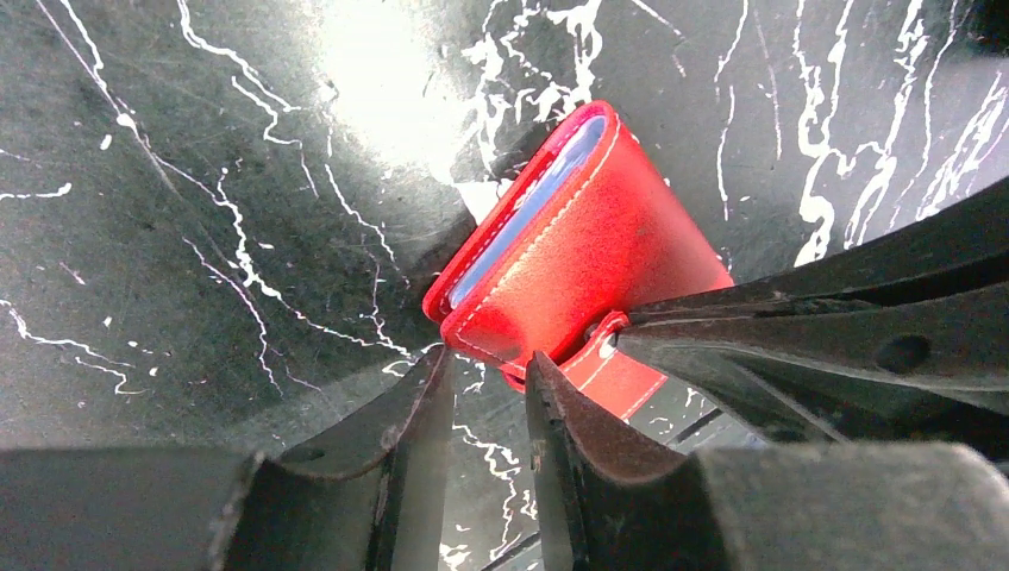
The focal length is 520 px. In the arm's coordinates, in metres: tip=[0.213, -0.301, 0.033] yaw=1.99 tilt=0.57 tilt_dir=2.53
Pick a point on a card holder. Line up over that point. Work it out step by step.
Card holder: pixel (587, 246)
Going straight down, the gripper lands at: (487, 351)
Error right in the image ≈ 0.029 m
Error up in the image ≈ 0.029 m
Image right, in the arm's axes = (cos(yaw), sin(yaw)) = (cos(1.99), sin(1.99)) = (-0.407, 0.913)
Image up, in the arm's axes = (-sin(yaw), cos(yaw)) = (-0.913, -0.407)
Move = error right × image right + error up × image up = 0.029 × (-0.407, 0.913) + 0.029 × (-0.913, -0.407) = (-0.038, 0.015) m
Target = tip + move = (0.213, -0.301) + (-0.038, 0.015) = (0.175, -0.286) m
Length of the move = √((-0.038)² + 0.015²) = 0.041 m
Lined up before the move (within 0.02 m)? 0.041 ≥ 0.02, so no
